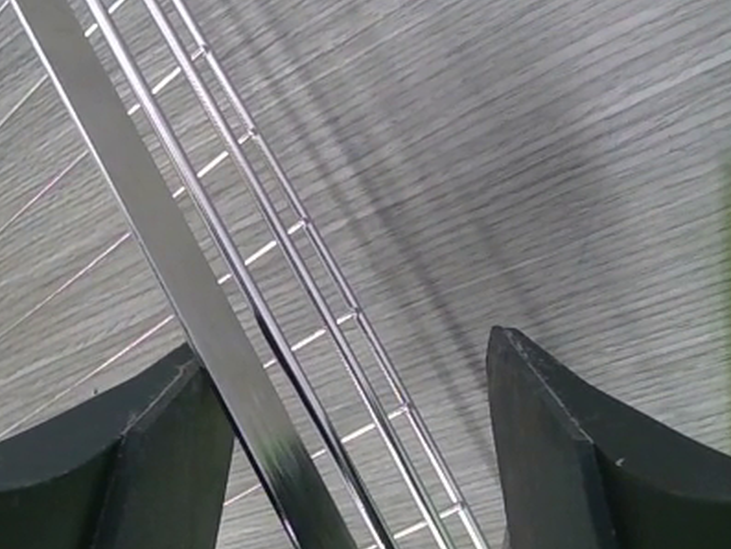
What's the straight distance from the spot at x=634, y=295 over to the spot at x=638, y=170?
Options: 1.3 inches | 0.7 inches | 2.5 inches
1.3 inches
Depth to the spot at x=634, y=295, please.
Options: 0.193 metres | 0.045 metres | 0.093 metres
0.193 metres
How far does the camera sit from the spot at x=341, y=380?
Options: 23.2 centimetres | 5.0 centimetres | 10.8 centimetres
23.2 centimetres
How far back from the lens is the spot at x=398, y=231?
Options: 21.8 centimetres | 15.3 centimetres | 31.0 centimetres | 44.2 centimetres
21.8 centimetres
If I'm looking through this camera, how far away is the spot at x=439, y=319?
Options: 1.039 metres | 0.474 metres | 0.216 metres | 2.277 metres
0.216 metres
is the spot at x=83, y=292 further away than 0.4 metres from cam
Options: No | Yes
No
